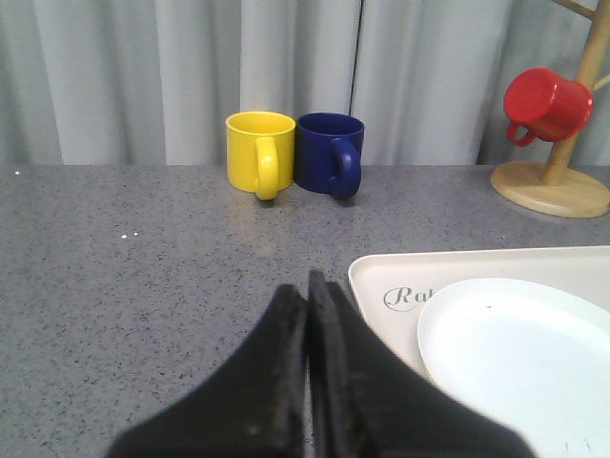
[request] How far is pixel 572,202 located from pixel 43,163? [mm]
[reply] 713 millimeters.
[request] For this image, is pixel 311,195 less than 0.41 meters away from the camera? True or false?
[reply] False.
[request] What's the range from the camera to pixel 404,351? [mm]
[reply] 370 millimeters.
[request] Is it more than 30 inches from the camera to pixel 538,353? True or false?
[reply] False.
